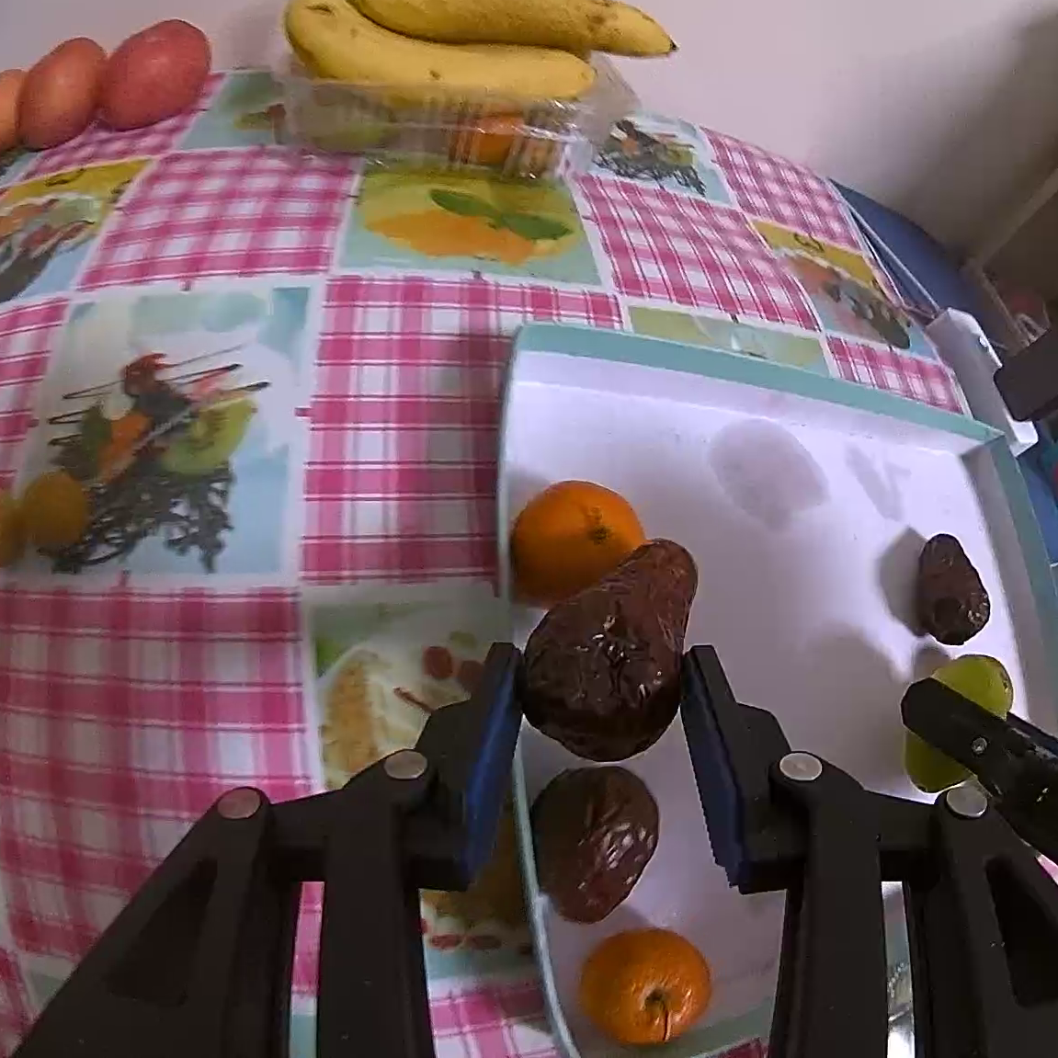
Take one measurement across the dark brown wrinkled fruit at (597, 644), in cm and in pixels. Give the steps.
Physical span ≈ 3.0 cm
Edge pixels: (531, 635), (680, 657)
Span in pixels = √((680 - 531)² + (657 - 635)²) = 151 px
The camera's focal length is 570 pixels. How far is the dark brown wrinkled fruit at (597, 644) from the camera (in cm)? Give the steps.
Depth = focal length · physical span / span in pixels = 570 · 3.0 / 151 = 11.3 cm
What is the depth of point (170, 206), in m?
0.182
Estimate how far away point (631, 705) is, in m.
0.101
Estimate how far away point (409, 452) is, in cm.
18.1
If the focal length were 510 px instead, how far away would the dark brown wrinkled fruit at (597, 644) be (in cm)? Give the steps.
Depth = focal length · physical span / span in pixels = 510 · 3.0 / 151 = 10.1 cm
